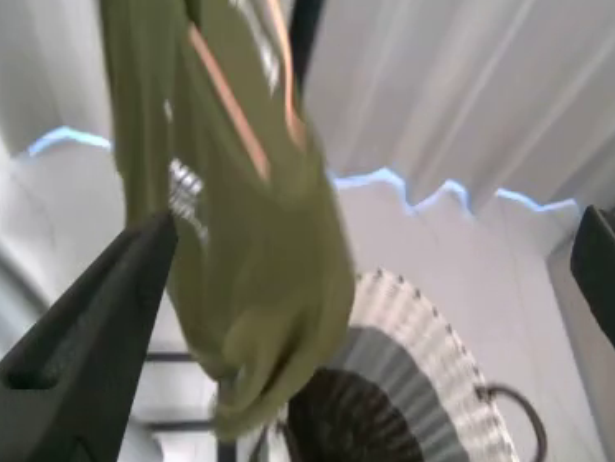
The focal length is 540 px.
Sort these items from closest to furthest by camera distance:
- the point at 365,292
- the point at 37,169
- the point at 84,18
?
the point at 365,292
the point at 84,18
the point at 37,169

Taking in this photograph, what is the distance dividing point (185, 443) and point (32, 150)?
80.6 cm

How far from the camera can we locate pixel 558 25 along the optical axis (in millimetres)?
1047

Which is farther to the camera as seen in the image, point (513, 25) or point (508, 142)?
point (508, 142)

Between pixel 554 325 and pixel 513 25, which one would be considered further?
pixel 554 325

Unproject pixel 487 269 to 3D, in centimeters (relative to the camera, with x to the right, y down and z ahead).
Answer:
(50.9, 10.8, 148.5)

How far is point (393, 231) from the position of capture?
1.49 meters

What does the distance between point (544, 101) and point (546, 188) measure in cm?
40.5

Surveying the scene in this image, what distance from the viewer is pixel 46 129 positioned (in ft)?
4.36

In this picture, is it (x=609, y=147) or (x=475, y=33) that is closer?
(x=475, y=33)

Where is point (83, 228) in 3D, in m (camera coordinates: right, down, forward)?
(-0.524, -0.007, 1.271)

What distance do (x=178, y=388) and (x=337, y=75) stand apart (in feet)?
2.49

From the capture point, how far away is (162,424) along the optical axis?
3.546 feet

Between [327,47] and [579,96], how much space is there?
0.60m

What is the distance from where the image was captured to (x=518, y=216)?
1.61 m

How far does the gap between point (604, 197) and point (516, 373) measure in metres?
0.66

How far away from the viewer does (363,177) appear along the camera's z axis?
1.55 metres

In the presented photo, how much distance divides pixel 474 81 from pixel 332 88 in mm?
318

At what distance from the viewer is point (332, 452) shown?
1.10 m

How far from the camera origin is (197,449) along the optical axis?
3.515 feet

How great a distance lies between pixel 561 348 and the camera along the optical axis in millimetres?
1397

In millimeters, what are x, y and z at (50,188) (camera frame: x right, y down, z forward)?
(-618, -102, 1309)

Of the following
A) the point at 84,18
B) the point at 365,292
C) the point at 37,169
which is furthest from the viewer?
the point at 37,169
